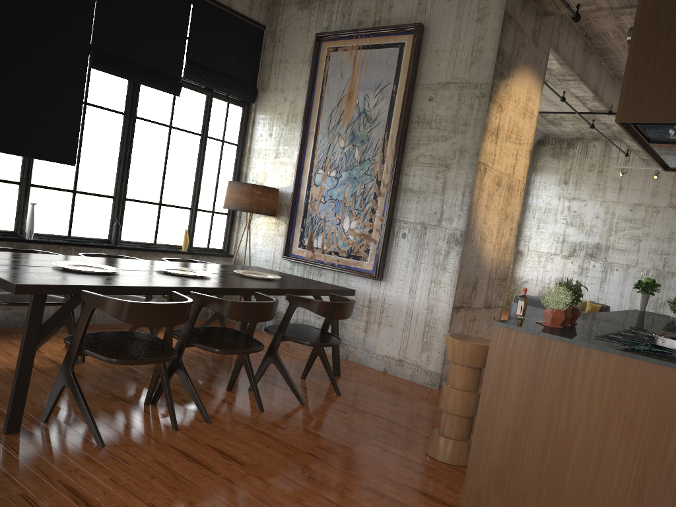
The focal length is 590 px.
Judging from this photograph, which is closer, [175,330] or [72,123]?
[175,330]

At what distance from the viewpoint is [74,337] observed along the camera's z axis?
398 centimetres

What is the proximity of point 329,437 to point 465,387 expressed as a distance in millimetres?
1151

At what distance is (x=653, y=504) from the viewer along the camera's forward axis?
3060 mm

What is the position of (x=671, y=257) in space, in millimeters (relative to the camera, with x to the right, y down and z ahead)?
(8639, -378, 15178)

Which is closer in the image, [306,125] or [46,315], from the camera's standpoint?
[46,315]

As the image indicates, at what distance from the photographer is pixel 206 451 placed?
406 centimetres

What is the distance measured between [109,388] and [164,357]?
1215mm

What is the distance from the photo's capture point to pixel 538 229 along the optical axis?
1730 centimetres

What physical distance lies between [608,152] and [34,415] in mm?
15981

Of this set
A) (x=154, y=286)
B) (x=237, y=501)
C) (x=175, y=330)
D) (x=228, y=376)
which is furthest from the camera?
(x=228, y=376)

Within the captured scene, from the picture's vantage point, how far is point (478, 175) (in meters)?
6.61

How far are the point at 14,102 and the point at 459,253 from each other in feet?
16.6

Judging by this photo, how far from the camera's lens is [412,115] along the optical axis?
7.08 meters

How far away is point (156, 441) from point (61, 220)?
3.83 metres

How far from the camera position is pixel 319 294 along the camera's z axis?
6149 millimetres

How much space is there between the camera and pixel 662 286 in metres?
15.3

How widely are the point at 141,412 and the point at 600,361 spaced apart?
11.0 ft

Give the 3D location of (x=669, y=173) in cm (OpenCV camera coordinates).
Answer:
(863, -257, 1526)

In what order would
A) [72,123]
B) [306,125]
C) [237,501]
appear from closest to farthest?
[237,501]
[72,123]
[306,125]

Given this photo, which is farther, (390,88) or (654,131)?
(390,88)

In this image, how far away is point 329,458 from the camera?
4284mm

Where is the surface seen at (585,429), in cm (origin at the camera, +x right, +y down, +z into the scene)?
(139, 88, 328)
